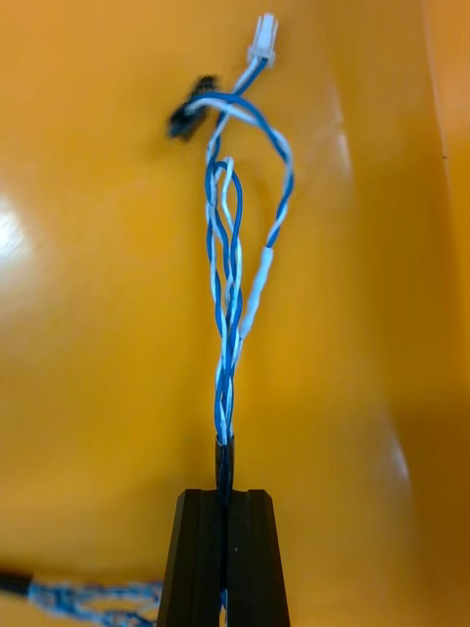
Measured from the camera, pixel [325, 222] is 9.5 centimetres away.
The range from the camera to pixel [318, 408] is 10.6 centimetres.
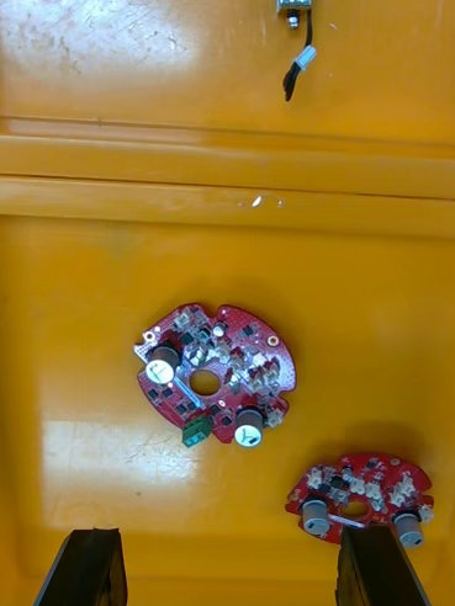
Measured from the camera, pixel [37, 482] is 31.8 centimetres away.
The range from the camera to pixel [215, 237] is 25.9 centimetres.
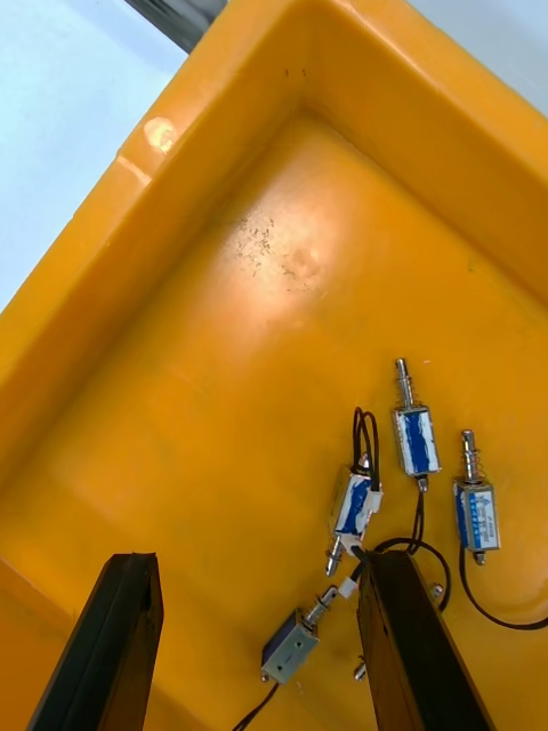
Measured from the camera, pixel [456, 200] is 18.6 centimetres away.
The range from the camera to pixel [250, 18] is 14.0 centimetres.
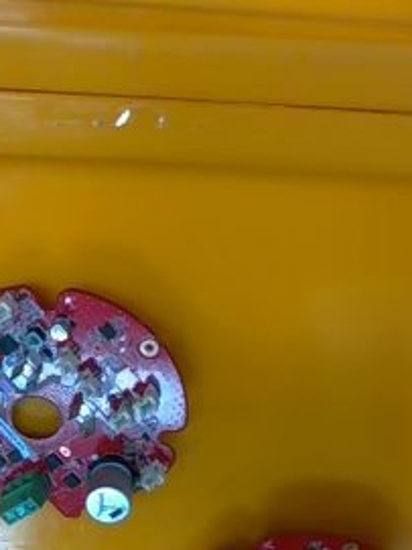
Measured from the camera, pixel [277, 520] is 31.2 centimetres away.
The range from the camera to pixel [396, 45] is 19.6 centimetres.
